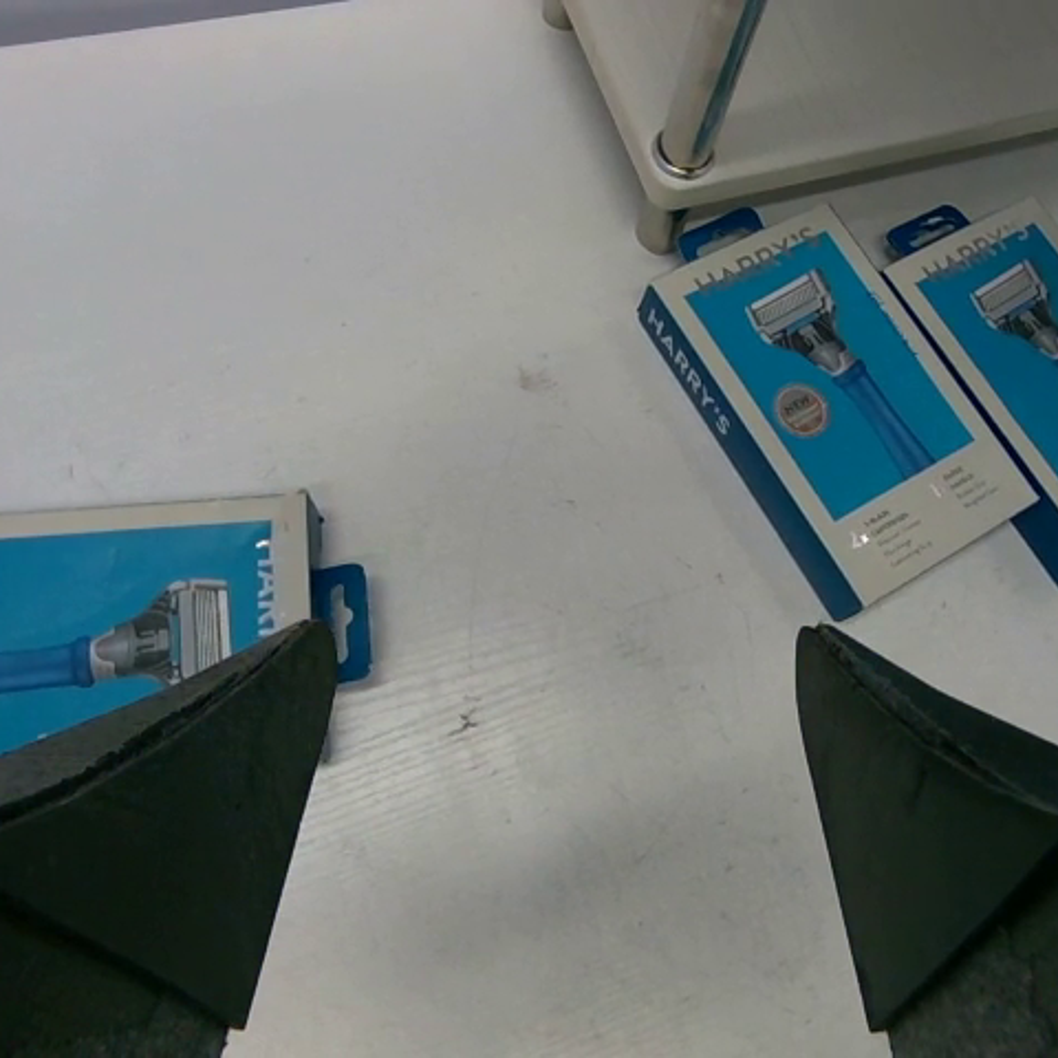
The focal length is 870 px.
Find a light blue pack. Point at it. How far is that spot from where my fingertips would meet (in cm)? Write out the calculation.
Where the fingertips would meet: at (567, 638), depth ≈ 14.9 cm
Light blue pack: at (873, 463), depth ≈ 41.1 cm
Forward = object depth - fingertip depth = 41.1 - 14.9 = 26.2 cm
Right of the fingertips ≈ 13.7 cm
Down from the fingertips ≈ -5.3 cm
Straight-line distance = √(forward² + right² + down²) = √(26.2² + 13.7² + (-5.3)²) = 30.0 cm
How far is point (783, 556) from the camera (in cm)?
42.8
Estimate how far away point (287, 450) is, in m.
0.408
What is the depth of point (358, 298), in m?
0.436
